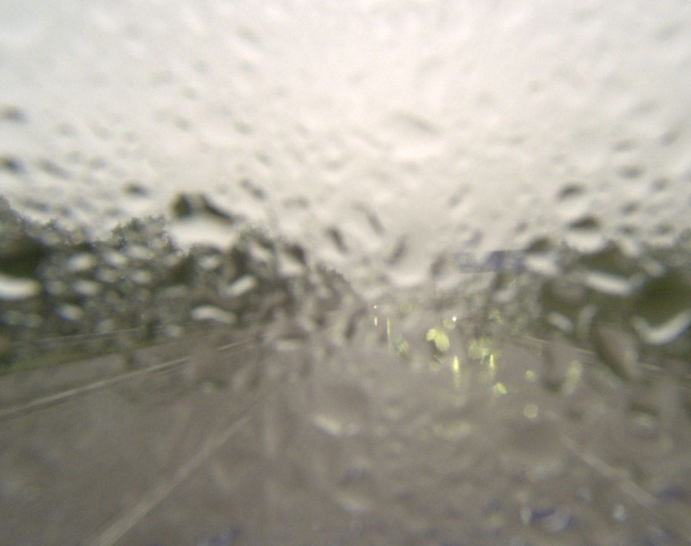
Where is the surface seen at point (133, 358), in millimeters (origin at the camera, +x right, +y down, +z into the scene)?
(-6948, 2874, 17393)

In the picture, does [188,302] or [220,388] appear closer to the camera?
[220,388]

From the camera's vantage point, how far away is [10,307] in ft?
165

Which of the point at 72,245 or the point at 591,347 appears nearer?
the point at 591,347

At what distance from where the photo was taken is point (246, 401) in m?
8.91

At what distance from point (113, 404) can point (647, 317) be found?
12487 mm

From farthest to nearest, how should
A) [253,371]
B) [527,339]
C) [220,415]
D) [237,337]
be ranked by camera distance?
[237,337] > [527,339] > [253,371] > [220,415]

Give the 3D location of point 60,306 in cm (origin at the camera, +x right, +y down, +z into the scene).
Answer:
(-2650, 330, 5017)

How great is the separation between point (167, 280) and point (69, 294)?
2378 centimetres

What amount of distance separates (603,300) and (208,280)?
2673 cm

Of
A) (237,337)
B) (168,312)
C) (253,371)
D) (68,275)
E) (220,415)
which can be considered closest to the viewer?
(220,415)

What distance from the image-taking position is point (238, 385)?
10912 millimetres

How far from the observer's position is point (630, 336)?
13160mm

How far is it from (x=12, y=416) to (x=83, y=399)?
1.40 m

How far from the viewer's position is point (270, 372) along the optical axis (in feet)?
41.3

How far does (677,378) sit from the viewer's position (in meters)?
9.32

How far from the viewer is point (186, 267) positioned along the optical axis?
34.5m

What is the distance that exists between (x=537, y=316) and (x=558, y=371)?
1190 cm

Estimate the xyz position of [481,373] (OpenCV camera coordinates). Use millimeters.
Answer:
(2991, 2207, 11008)

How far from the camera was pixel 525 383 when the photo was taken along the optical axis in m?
9.46

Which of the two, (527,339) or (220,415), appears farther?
(527,339)

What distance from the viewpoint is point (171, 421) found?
300 inches

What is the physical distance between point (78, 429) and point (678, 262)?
89154 millimetres
